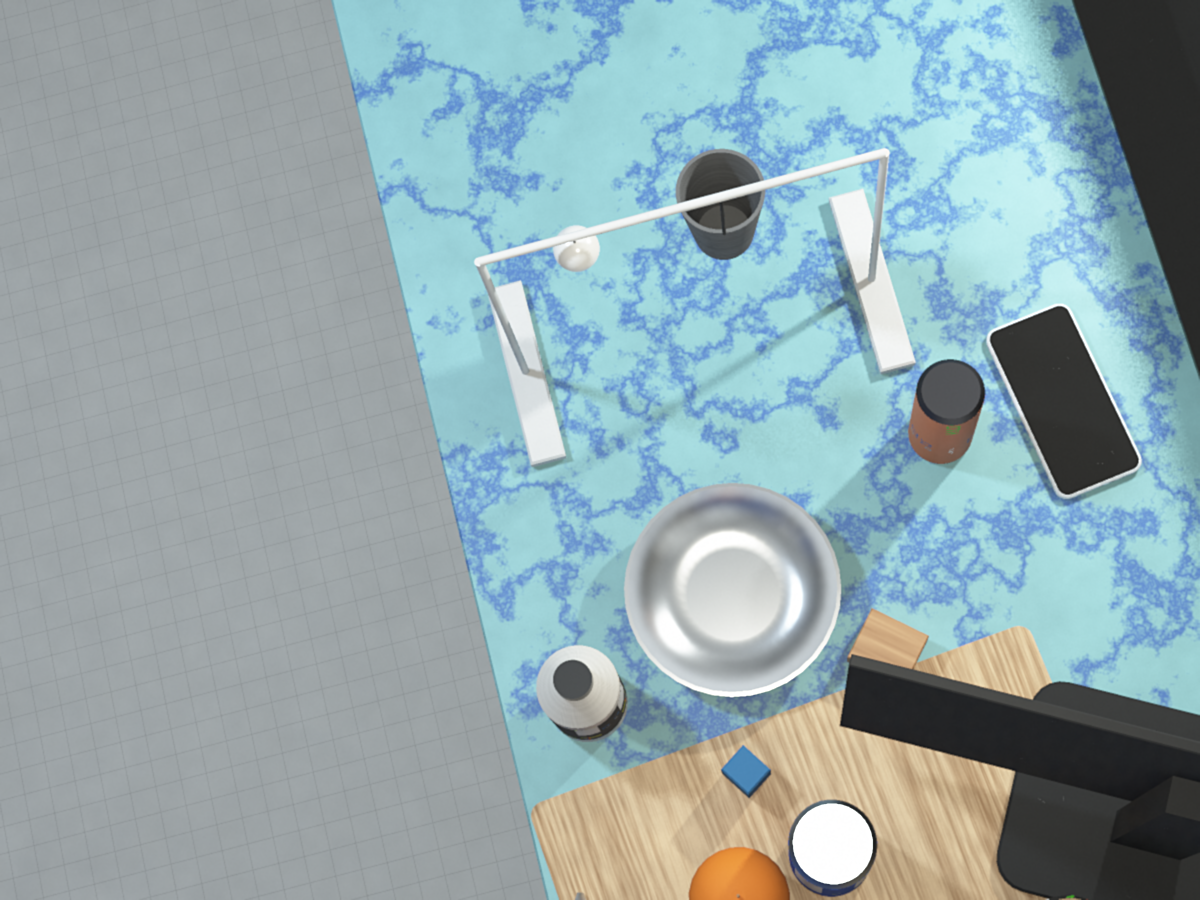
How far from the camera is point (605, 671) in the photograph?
1711mm

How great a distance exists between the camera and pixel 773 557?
71.68 inches

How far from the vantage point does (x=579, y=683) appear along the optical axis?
168.0 centimetres

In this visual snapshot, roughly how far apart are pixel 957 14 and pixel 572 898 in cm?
82.3

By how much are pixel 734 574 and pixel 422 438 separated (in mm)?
964

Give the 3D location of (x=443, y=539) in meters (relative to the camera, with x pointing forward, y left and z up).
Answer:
(2.685, 0.190, -0.108)

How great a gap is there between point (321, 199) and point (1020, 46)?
114.4 centimetres

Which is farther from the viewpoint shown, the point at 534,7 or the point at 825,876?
the point at 534,7

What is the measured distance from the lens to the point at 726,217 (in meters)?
1.76

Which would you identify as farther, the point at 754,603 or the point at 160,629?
the point at 160,629

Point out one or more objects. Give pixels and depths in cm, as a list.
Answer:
- ball (577,252): 160.7 cm
- can (946,411): 170.5 cm

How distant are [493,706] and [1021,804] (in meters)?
0.99

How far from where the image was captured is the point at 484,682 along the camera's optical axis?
2.64 m

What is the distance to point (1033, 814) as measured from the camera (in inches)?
68.76

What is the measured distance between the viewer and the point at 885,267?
1.87 m

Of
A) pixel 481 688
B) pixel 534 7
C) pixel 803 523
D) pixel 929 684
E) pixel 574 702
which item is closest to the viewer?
pixel 929 684

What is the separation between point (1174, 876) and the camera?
172.6 centimetres

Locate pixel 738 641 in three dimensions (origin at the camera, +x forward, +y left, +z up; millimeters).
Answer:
(1806, -113, -156)
